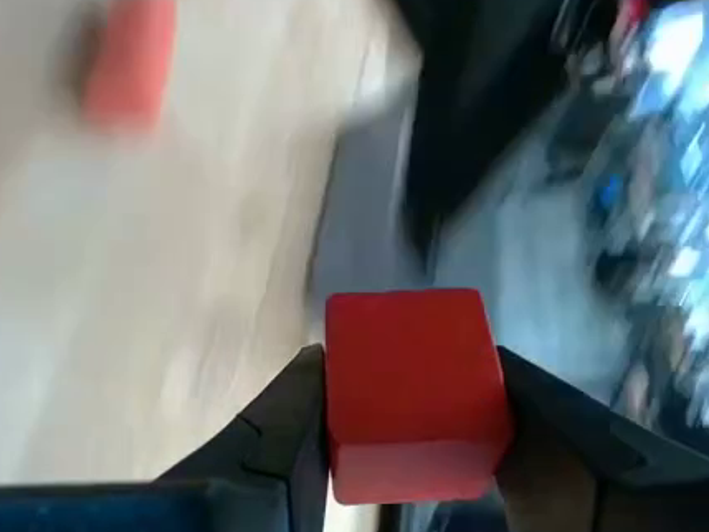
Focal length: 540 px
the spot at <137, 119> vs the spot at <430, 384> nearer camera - The spot at <430, 384>
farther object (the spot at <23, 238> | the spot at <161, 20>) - The spot at <161, 20>
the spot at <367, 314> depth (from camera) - 9.4 centimetres
